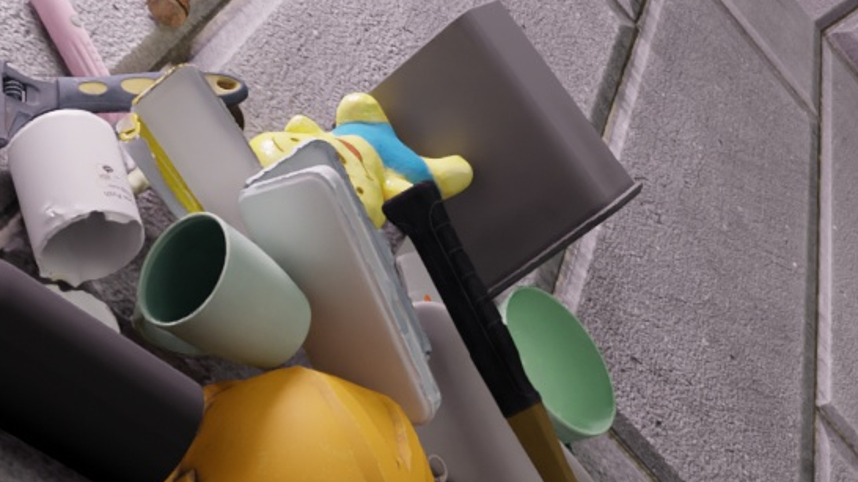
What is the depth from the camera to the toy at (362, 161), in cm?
122.5
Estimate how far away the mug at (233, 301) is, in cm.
99.6
